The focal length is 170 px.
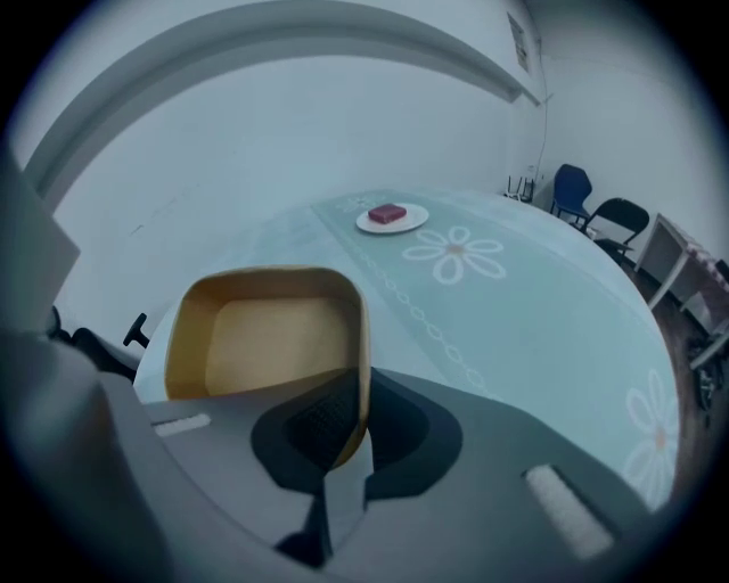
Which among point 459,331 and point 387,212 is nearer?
point 459,331

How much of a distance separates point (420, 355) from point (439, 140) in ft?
3.790

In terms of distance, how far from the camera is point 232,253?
1.469 ft

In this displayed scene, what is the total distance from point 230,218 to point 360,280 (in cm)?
61.3

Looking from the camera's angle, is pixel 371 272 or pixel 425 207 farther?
pixel 425 207

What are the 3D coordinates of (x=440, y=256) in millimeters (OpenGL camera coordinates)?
(116, 50, -251)

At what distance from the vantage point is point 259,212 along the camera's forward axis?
22.09 inches

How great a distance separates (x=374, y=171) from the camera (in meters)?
0.702

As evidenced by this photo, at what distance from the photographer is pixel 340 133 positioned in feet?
1.787

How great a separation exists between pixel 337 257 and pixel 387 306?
144 millimetres

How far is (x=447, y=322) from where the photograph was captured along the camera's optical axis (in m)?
0.172

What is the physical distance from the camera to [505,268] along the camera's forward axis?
0.686 feet

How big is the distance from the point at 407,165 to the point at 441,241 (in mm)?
742

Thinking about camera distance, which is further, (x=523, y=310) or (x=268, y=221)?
(x=268, y=221)

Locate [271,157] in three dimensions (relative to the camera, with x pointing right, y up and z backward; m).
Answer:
(-0.335, 0.470, -0.482)

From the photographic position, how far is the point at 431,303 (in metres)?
0.194

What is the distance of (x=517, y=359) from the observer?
4.98 inches

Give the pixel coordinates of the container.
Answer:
(268, 342)
